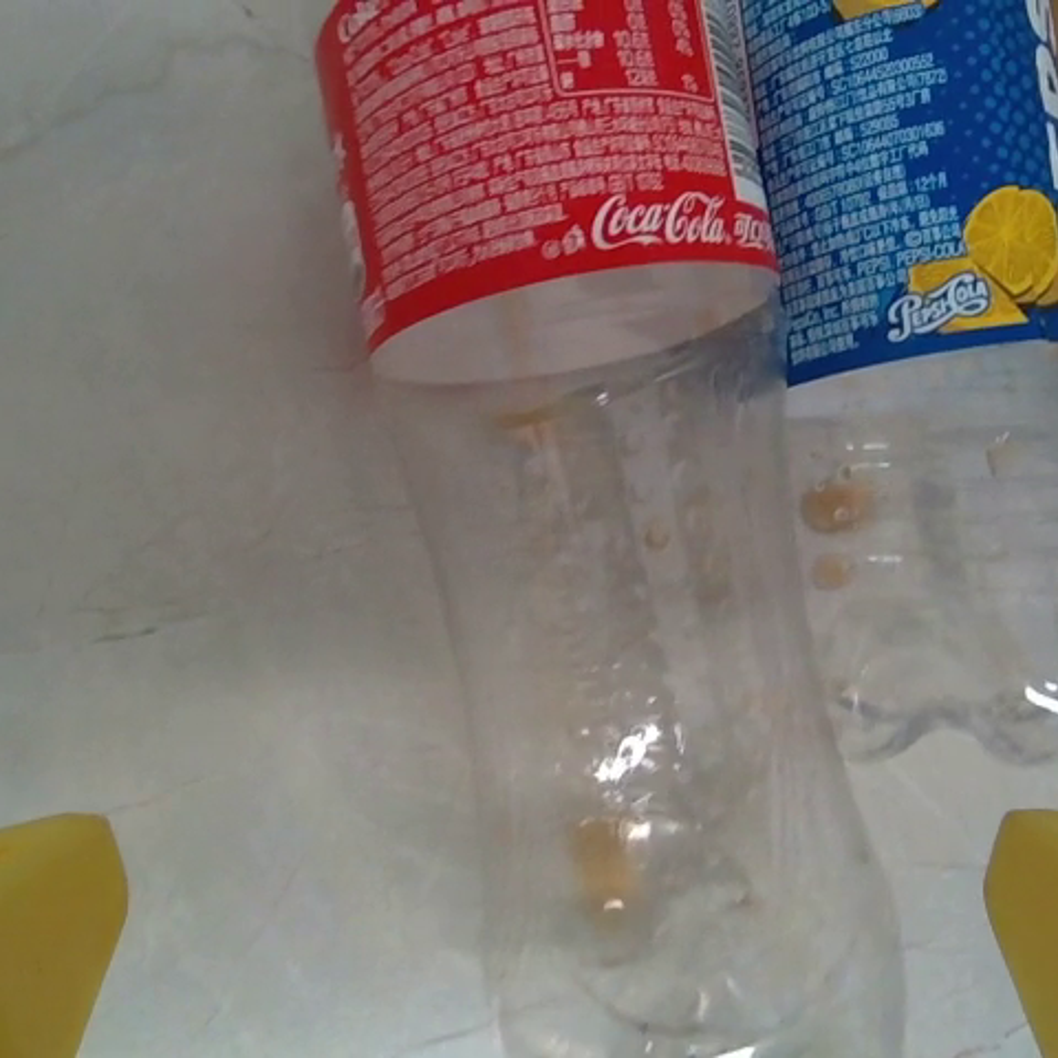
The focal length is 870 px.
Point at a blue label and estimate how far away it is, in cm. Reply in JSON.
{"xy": [909, 120], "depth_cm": 12.8}
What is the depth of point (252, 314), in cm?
14.8
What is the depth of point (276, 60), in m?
0.152
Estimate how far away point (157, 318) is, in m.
0.143
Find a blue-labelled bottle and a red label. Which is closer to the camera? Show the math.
Blue-labelled bottle: pixel (959, 439), depth ≈ 15.3 cm
Red label: pixel (527, 142), depth ≈ 10.6 cm
Comparison: 10.6 < 15.3
Closer to the camera: red label
